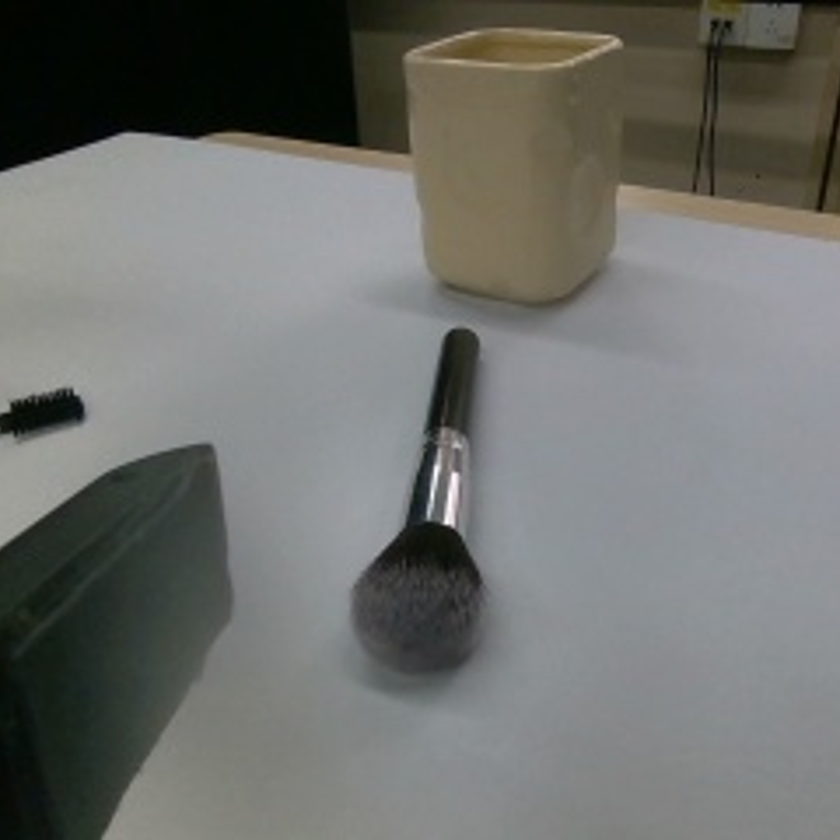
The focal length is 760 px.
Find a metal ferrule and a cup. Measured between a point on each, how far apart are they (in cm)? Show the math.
Metal ferrule: pixel (439, 495), depth ≈ 23.2 cm
Cup: pixel (516, 89), depth ≈ 30.4 cm
Gap across the image ≈ 15.7 cm
Depth gap = 30.4 - 23.2 = 7.2 cm
Total distance = √(gap across the image² + depth gap²) = √(15.7² + 7.2²) = 17.3 cm
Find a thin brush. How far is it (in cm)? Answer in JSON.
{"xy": [36, 411], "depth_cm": 29.3}
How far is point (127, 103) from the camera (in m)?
1.14
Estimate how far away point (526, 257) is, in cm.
34.5
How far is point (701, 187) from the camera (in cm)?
153.7
